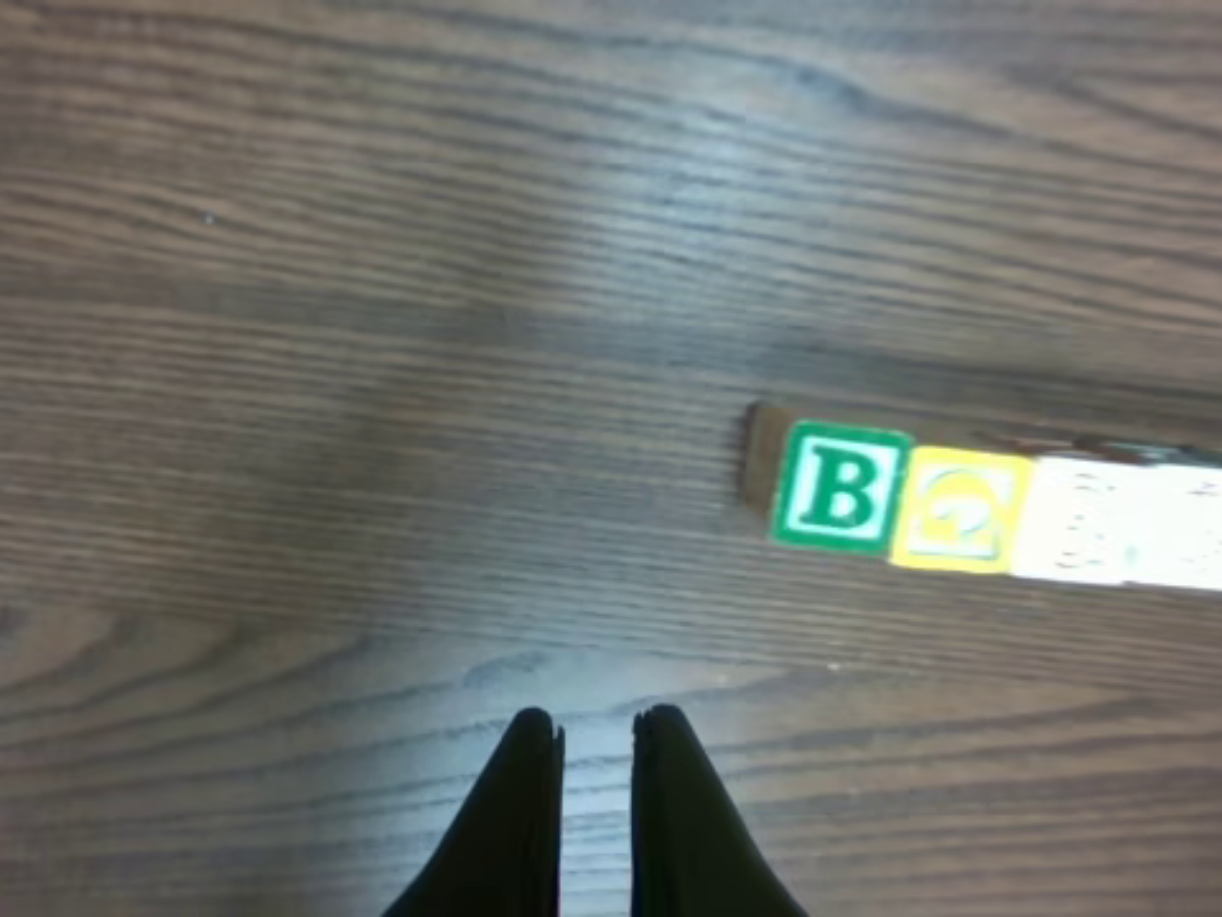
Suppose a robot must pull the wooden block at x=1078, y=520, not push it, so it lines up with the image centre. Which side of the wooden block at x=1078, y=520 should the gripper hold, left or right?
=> left
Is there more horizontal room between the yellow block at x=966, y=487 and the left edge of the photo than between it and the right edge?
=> yes
